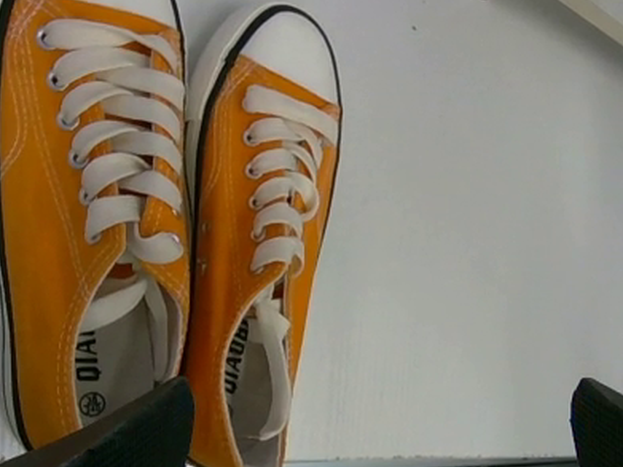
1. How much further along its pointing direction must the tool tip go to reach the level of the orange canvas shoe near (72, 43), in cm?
17.0
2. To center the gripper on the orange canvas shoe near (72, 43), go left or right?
left
